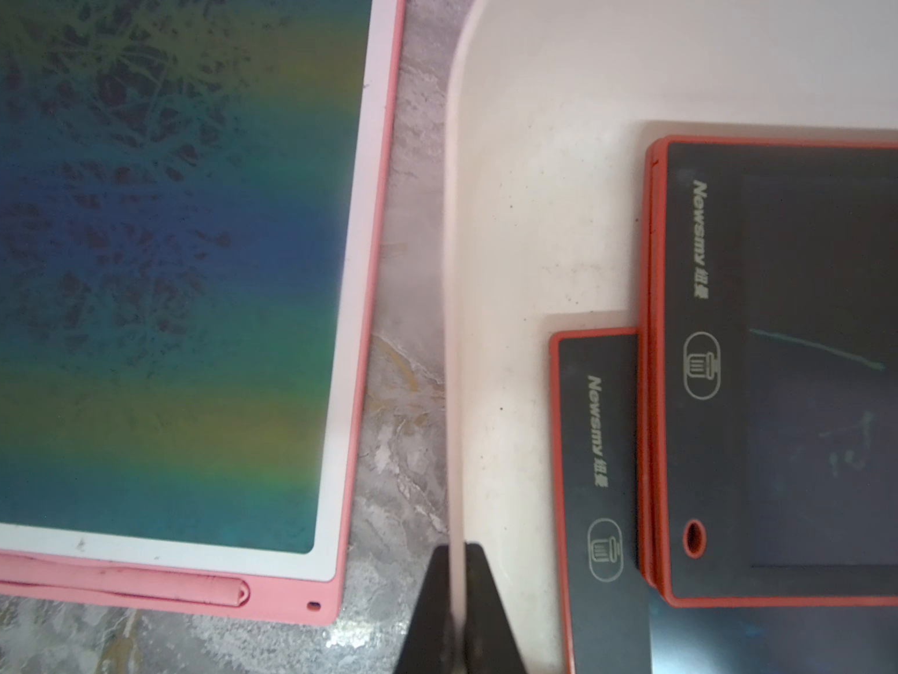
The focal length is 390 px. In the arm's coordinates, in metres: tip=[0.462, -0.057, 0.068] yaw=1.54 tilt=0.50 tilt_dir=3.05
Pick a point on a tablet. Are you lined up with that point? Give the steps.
Tablet: at (831, 259)
Spot straight below the gripper: (454, 490)
Error right in the picture ~ 0.131 m
Error up in the picture ~ 0.078 m
Picture right, in the arm's axes = (cos(yaw), sin(yaw)) = (cos(1.54), sin(1.54)) = (0.031, 1.000)
Picture up, in the arm's axes = (-sin(yaw), cos(yaw)) = (-1.000, 0.031)
Move = error right * picture right + error up * picture up = 0.131 * (0.031, 1.000) + 0.078 * (-1.000, 0.031) = (-0.074, 0.133) m
Target = tip + move = (0.462, -0.057) + (-0.074, 0.133) = (0.388, 0.076) m
Length of the move = sqrt((-0.074)**2 + 0.133**2) = 0.152 m
Lined up (within 0.02 m)? 0.152 >= 0.02, so no
